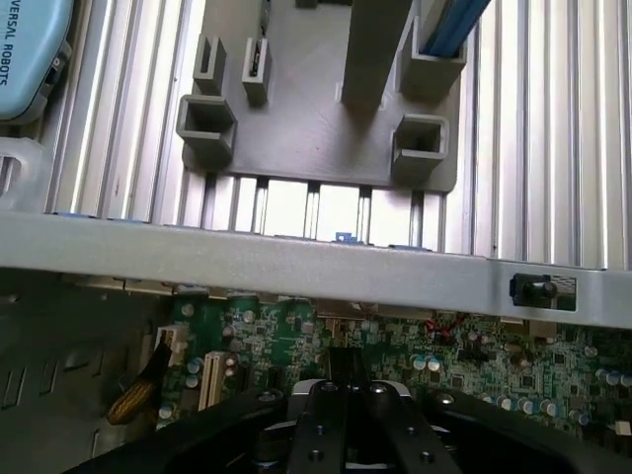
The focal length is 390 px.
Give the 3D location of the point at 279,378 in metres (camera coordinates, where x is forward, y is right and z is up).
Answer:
(0.252, -0.023, -0.089)

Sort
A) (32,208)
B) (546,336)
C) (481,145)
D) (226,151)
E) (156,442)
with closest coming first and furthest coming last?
(156,442), (32,208), (546,336), (226,151), (481,145)

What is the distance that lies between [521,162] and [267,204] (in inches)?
7.84

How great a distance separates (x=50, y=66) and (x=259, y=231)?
7.62 inches

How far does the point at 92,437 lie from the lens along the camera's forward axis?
193mm

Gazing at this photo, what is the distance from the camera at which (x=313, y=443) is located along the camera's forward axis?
7.9 cm

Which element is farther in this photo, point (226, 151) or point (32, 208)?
point (226, 151)

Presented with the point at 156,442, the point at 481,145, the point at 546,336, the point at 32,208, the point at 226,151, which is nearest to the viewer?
the point at 156,442

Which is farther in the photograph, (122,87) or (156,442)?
(122,87)

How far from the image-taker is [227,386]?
0.253m

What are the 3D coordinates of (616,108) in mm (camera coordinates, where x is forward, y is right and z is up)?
(305, 239, 106)

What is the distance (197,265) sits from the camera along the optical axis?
114mm

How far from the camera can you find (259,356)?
0.257 meters

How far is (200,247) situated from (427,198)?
21.8 centimetres

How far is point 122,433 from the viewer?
0.222m

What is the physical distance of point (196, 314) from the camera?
0.262 meters

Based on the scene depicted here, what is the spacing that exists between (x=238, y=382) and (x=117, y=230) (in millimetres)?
166

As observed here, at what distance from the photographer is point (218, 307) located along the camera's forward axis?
26.3 centimetres

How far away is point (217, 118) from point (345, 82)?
0.305 ft

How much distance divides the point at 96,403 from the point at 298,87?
0.809 feet

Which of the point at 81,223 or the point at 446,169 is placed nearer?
the point at 81,223

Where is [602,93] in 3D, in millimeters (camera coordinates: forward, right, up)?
(307, 230, 118)

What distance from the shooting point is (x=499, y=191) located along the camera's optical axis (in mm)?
295
